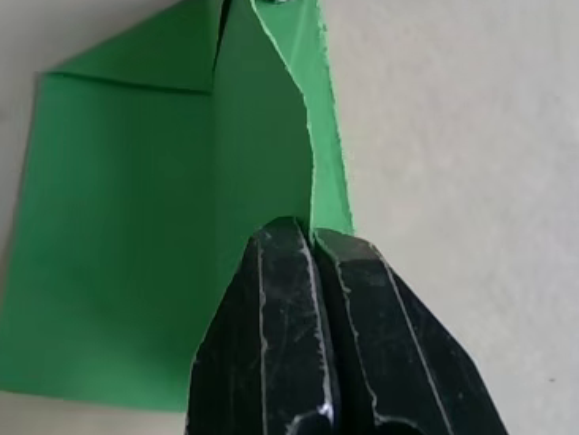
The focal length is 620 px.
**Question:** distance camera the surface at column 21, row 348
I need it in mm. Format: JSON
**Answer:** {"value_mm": 115}

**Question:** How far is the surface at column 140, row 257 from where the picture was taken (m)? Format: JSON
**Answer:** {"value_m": 0.13}

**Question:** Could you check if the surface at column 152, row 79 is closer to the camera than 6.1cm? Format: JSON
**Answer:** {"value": false}

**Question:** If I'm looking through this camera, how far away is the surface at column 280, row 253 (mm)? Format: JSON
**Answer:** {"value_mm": 80}

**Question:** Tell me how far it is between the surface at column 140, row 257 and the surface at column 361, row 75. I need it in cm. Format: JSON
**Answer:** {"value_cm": 8}

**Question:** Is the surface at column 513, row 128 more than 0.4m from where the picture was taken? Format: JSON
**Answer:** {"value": false}

